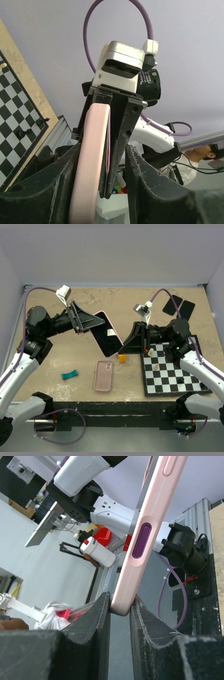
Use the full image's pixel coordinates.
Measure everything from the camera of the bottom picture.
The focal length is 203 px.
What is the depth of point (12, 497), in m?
1.060
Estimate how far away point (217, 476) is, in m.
0.648
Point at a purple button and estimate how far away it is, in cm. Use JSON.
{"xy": [140, 540], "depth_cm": 10.5}
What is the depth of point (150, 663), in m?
0.051
